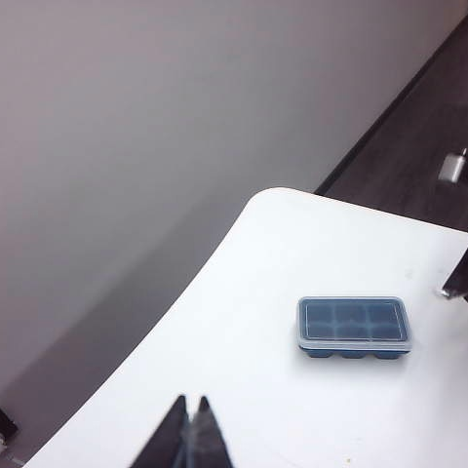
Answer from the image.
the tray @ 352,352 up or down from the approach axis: down
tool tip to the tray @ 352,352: 390 mm
